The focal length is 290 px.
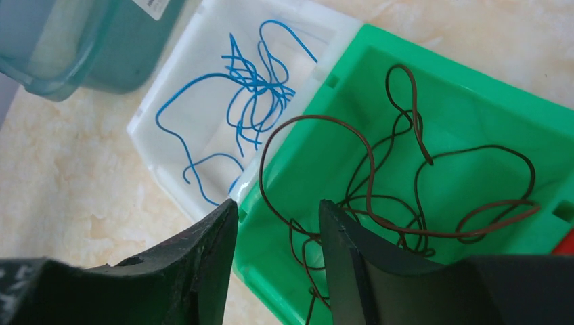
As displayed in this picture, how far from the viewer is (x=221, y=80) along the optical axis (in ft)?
0.82

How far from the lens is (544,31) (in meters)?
0.18

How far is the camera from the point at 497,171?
0.18 metres

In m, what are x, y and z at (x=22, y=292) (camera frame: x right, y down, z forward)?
(-0.028, 0.014, 0.031)

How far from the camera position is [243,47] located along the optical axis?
0.24 metres

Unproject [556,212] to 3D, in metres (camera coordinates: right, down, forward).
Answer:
(0.103, 0.019, 0.111)

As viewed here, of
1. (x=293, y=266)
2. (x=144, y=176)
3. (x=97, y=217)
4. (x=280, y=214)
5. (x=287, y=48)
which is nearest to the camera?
(x=280, y=214)

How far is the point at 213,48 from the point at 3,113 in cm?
51.0

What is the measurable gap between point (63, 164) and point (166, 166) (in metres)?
0.24

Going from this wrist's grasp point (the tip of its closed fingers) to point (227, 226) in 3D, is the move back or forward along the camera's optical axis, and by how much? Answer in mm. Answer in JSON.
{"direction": "back", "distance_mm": 30}

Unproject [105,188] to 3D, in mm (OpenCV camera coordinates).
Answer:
(-216, 29, 345)

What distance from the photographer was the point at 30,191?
1.366ft

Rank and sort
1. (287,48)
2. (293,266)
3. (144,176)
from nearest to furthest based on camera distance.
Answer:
(293,266) < (287,48) < (144,176)

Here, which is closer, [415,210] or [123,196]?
[415,210]

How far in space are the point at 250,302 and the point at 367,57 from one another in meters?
0.21

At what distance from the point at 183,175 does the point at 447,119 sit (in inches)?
8.13

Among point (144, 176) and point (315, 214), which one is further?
point (144, 176)

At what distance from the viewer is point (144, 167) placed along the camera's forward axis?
322 millimetres

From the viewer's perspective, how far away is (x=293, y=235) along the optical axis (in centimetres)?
22.2

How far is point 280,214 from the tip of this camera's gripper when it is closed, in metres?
0.04

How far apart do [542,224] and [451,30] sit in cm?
15.6

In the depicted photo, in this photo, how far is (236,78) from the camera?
0.837ft

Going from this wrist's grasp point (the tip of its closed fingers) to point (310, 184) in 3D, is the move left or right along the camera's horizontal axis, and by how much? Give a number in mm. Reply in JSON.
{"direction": "right", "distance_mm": 20}

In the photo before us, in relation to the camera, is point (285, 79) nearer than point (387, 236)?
No

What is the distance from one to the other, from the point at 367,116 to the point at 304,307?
0.13 metres

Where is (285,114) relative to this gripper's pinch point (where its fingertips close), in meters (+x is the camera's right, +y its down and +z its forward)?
(0.003, -0.049, 0.017)

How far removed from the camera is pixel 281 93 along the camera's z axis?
25.5 cm
